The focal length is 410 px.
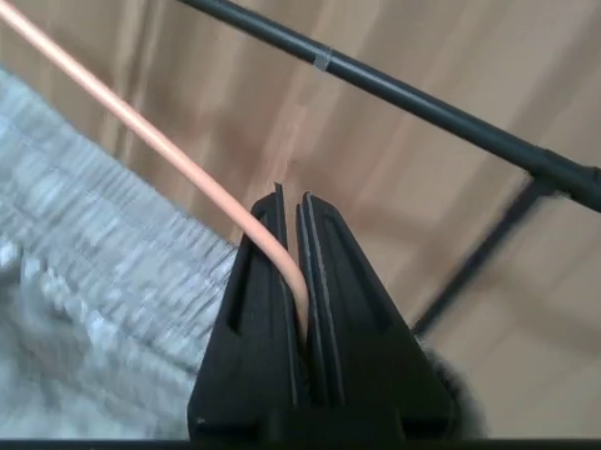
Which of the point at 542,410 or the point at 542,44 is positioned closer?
the point at 542,44

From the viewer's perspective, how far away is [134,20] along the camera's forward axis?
0.593 metres

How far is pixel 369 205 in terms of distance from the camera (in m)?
0.663

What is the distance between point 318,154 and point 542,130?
0.300 meters

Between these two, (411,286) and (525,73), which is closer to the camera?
(525,73)

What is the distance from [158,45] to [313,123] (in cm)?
26.8

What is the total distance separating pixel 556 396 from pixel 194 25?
86.8cm

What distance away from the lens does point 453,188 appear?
61.6 cm

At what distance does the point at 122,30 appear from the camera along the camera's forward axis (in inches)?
23.87

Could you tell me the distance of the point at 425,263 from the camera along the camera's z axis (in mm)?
688

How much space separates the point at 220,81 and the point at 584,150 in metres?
0.506

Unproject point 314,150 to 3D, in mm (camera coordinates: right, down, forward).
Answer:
(22, -116, 639)

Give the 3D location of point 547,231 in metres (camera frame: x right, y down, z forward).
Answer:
(0.357, 0.010, 0.616)

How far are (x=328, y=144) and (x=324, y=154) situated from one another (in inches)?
0.69

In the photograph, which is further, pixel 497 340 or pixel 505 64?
pixel 497 340

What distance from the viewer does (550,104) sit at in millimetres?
531

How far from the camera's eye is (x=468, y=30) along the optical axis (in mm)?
512

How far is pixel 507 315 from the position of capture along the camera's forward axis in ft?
2.282

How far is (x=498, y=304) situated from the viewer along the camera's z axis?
2.262 feet

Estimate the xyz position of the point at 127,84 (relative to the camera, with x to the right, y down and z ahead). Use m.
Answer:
(-0.291, -0.237, 0.655)

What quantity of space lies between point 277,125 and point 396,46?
0.661 feet
